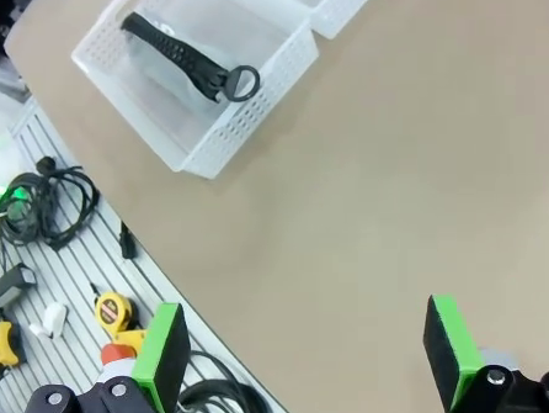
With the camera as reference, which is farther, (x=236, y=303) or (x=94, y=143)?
(x=94, y=143)

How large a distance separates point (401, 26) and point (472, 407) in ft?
1.512

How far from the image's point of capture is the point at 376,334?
40.7 centimetres

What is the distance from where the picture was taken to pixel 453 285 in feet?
1.277

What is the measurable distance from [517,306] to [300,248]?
221 mm

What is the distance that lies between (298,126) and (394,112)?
10.6 cm

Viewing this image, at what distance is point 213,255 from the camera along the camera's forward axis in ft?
1.611

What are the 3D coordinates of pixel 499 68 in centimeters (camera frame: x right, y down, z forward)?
(23.5, -14.3, 41.4)

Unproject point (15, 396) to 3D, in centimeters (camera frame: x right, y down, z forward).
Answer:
(-52.6, 38.7, 74.4)

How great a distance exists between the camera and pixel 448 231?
1.319ft

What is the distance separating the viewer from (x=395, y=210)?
16.78 inches

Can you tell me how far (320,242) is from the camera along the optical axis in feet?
1.472

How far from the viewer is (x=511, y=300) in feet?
1.197

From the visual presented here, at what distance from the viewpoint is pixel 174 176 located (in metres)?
0.536

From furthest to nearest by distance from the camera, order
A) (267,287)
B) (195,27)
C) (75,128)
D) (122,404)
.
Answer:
(75,128)
(195,27)
(267,287)
(122,404)

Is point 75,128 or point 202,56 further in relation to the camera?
point 75,128

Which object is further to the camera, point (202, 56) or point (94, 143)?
point (94, 143)

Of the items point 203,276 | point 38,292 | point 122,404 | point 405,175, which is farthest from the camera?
point 38,292

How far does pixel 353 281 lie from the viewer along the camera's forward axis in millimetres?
427

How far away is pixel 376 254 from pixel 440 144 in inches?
4.98

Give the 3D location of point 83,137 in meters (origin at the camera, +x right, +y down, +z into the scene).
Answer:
(-0.285, -0.099, 0.619)

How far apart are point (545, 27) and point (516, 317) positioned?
1.022ft

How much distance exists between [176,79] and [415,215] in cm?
34.9
